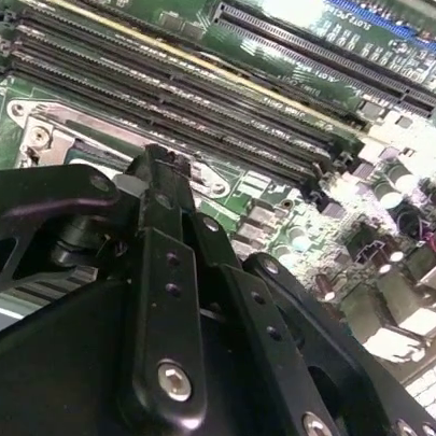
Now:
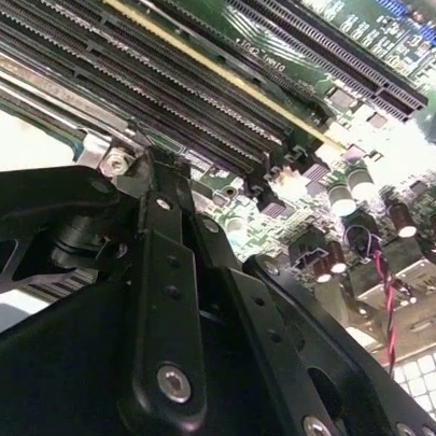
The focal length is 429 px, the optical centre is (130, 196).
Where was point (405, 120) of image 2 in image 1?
[429, 116]
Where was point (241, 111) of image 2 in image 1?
[290, 131]
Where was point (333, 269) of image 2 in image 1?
[391, 258]
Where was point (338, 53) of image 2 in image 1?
[362, 71]
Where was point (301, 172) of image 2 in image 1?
[351, 172]
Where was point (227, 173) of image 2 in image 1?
[283, 187]
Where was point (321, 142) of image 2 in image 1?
[362, 145]
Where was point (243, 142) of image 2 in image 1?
[295, 157]
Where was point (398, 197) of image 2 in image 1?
out of view
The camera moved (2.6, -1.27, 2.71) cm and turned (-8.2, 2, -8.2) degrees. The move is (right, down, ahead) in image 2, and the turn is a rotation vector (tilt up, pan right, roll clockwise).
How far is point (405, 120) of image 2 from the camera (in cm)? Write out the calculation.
In image 1: (429, 116)
Lens distortion: too large to triangulate
Depth by eye ≈ 12.7 cm
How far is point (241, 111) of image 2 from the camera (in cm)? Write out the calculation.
In image 1: (290, 131)
Lens distortion: small
Without the rotation = (290, 131) rotated by (8.2, -2, 8.2) degrees = (290, 91)
Disparity in x = 290 - 241 = 49 px
Pixels from centre = 290 - 130 = 160 px
Depth = (focal length · move right - pixels from centre · move ahead) / disparity = (429 · 2.6 - 160 · 2.71) / 49 = (1115.4 - 433.6) / 49 = 681.8 / 49 = 13.9 cm
